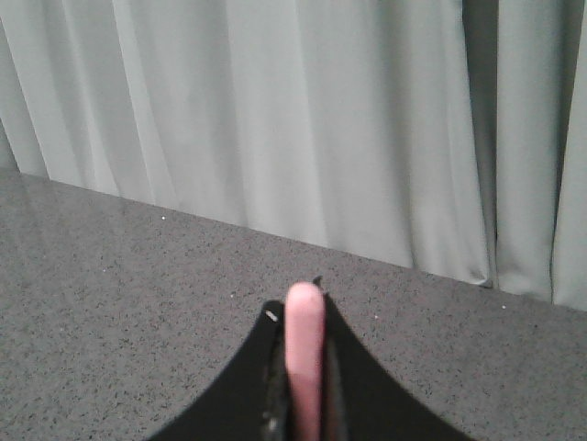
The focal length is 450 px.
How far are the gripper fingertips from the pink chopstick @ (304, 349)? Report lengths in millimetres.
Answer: Around 29 millimetres to the pink chopstick @ (304, 349).
